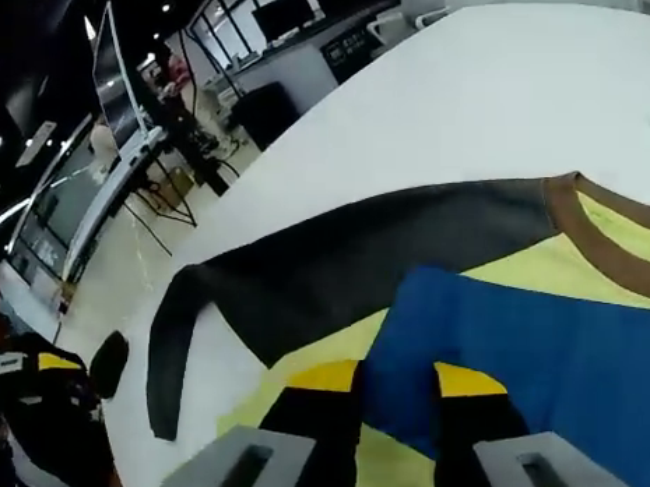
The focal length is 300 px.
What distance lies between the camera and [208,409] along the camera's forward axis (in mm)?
182

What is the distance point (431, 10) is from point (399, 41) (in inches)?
12.66

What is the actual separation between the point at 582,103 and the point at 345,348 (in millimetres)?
282

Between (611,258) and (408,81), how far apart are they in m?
0.340

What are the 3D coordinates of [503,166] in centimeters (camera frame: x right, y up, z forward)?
(12.4, 5.5, 17.5)

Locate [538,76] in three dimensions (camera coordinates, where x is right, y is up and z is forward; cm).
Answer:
(22.4, 18.7, 22.1)

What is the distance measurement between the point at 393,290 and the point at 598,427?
0.427 feet

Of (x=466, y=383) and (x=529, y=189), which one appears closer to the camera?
(x=466, y=383)

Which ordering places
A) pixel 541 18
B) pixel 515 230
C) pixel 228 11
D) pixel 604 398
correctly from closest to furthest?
pixel 604 398
pixel 515 230
pixel 541 18
pixel 228 11

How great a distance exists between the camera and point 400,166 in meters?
0.233

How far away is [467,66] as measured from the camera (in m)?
0.302

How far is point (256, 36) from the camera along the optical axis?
4087mm

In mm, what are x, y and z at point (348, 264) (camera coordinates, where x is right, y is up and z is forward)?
(15, -14, 192)

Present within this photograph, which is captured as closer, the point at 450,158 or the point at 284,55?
the point at 450,158

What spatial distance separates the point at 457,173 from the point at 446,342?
127 millimetres

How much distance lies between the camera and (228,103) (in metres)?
2.783

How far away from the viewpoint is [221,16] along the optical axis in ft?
13.429

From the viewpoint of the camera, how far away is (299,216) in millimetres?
260

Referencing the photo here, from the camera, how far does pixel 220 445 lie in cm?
5.0

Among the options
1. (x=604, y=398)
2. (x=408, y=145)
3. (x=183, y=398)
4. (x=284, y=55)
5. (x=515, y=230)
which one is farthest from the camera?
(x=284, y=55)

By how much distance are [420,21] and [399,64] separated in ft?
4.098

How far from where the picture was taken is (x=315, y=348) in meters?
0.165
